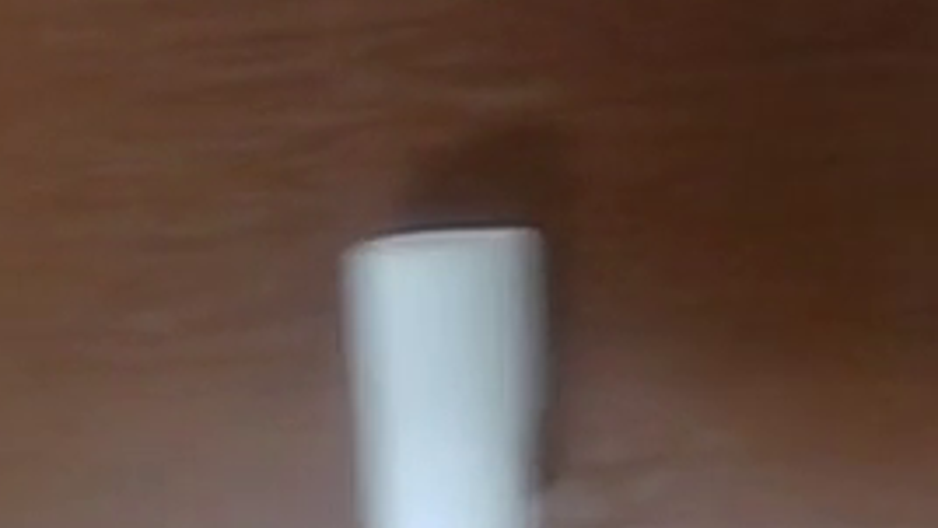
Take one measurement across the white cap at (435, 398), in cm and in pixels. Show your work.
True size ≈ 1.9 cm
Edge pixels: (353, 402), (542, 393)
Size in the image = √((542 - 353)² + (402 - 393)²) = 189 px
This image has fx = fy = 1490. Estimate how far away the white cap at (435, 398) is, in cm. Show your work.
Depth = focal length · true size / size in the image = 1490 · 1.9 / 189 = 15.0 cm
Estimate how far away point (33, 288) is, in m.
0.165
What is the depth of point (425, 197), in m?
0.154
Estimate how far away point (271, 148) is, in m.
0.158
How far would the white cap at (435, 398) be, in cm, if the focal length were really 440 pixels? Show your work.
Depth = focal length · true size / size in the image = 440 · 1.9 / 189 = 4.4 cm
